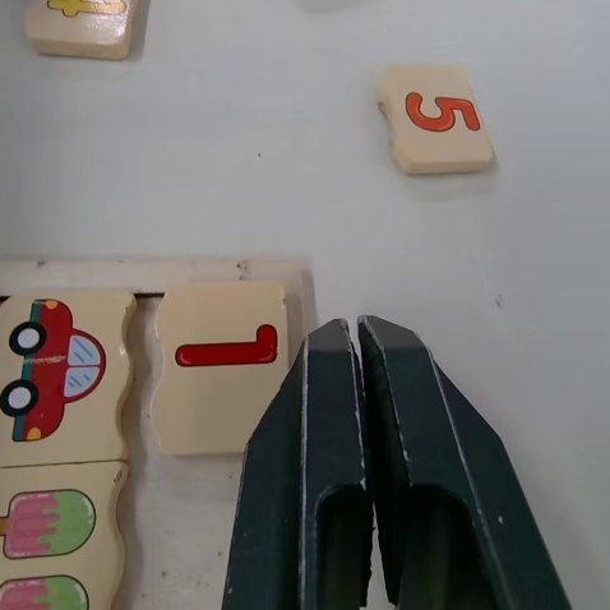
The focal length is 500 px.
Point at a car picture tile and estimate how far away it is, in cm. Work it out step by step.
Pixel: (59, 366)
Edge pixels: (50, 464), (59, 293)
Apparent size = sqrt((59 - 50)^2 + (464 - 293)^2) = 171 px
Real size: about 3.5 cm
Distance = focal length * real size / apparent size = 500 * 3.5 / 171 = 10.2 cm
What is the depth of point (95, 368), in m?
0.099
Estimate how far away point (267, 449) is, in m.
0.066
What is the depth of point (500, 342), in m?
0.114
